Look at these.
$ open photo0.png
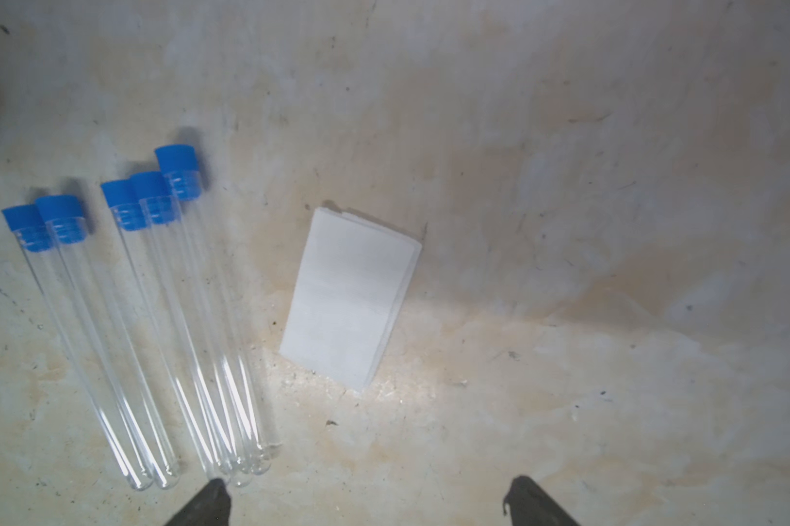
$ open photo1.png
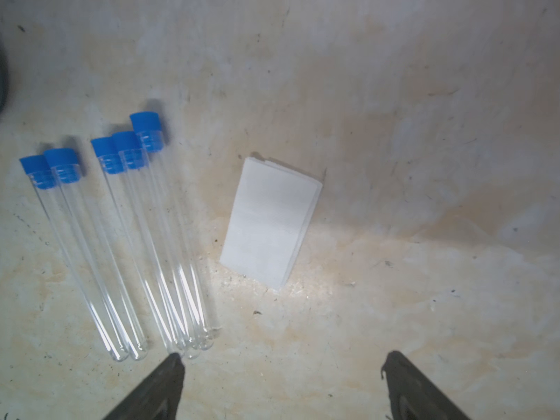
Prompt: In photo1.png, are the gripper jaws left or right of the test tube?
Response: right

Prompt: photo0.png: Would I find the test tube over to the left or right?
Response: left

